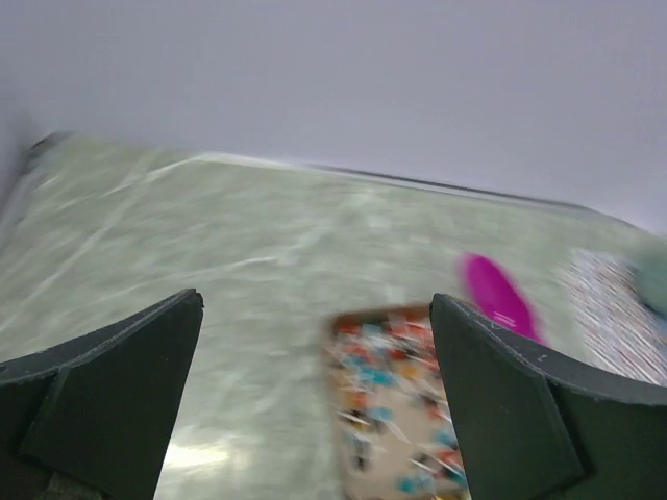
<question>Are the gripper fingertips closer than 270mm to the purple scoop at x=496, y=296? Yes or no?</question>
<answer>No</answer>
